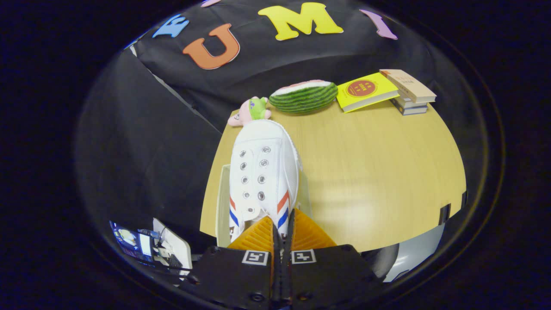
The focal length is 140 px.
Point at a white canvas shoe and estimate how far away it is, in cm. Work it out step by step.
Position in the image: (264, 165)
Edges: (229, 180), (298, 180)
Apparent size = 298 - 229 = 69 px
Real size ≈ 7.4 cm
Depth = focal length * real size / apparent size = 140 * 7.4 / 69 = 15.0 cm
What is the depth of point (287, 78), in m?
0.65
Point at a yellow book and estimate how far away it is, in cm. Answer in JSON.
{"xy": [370, 89], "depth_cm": 40.9}
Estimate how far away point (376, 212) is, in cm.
27.7
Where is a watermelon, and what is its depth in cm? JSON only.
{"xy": [303, 97], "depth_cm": 48.7}
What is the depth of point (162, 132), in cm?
64.1
